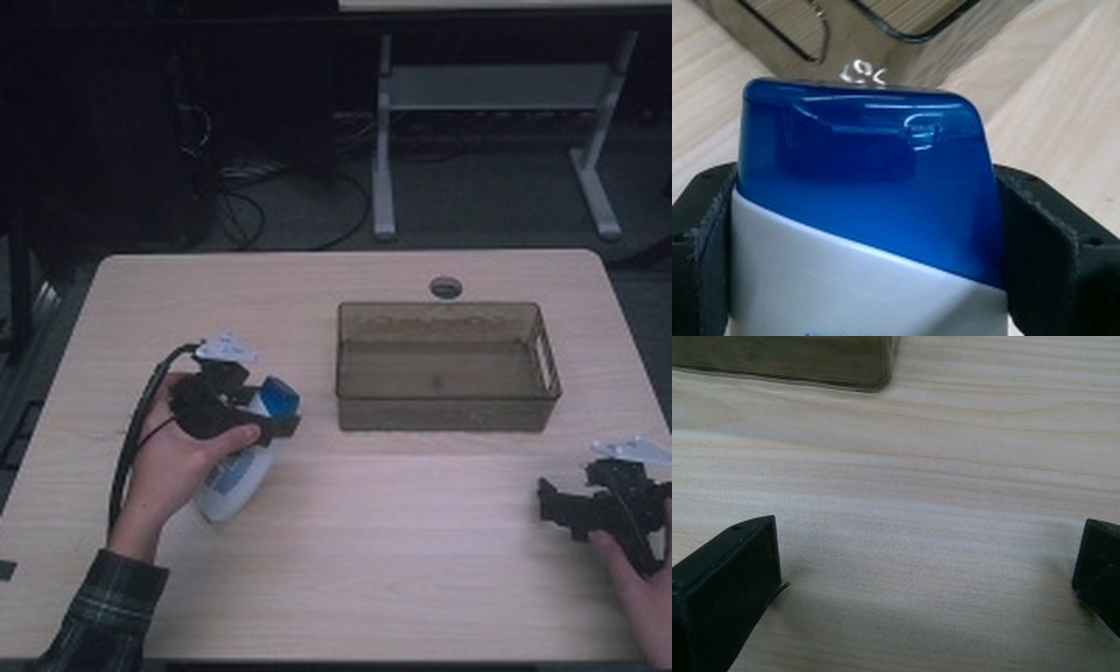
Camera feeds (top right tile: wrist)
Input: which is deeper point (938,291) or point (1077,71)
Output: point (1077,71)
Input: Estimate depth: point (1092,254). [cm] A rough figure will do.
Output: 7 cm
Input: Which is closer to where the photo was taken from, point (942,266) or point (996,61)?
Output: point (942,266)
